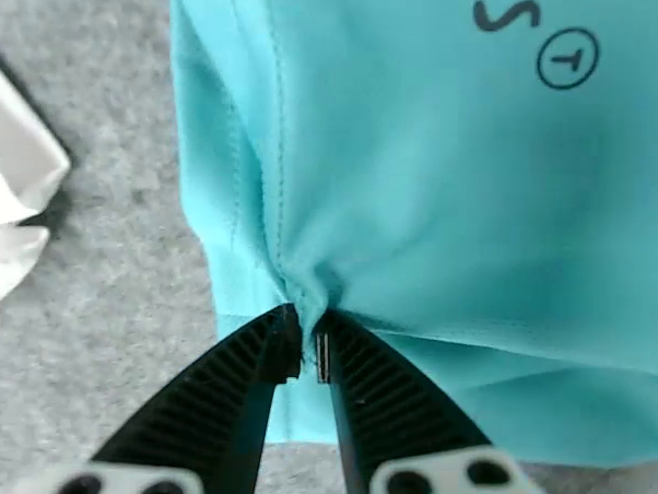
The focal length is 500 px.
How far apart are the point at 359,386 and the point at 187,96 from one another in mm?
73

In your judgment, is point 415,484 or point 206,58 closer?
point 415,484

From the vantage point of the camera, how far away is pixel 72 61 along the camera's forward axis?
0.365 ft

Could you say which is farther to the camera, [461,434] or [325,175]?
[325,175]

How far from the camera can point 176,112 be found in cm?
11.3

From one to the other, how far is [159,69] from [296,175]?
0.039 m

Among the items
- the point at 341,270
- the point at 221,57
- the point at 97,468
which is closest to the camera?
the point at 97,468

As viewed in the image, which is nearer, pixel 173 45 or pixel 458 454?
pixel 458 454

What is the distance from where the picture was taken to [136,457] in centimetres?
8.0

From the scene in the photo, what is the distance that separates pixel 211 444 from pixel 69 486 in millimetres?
22

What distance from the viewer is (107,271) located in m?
0.140

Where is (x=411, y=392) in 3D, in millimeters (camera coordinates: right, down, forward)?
(16, 28, 96)

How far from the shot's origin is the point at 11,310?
147mm

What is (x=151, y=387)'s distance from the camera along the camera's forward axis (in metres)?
0.165

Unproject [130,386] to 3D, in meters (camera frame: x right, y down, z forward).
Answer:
(-0.065, 0.046, 0.164)

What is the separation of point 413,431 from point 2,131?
0.108m

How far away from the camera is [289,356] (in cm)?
12.0

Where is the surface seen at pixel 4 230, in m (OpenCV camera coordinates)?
(-0.077, -0.004, 0.117)

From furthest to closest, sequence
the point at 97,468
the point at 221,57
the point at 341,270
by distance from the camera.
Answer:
the point at 341,270 > the point at 221,57 > the point at 97,468

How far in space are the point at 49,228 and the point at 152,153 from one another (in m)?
0.037

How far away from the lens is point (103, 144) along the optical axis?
12.1 centimetres

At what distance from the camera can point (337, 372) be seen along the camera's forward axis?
106 millimetres
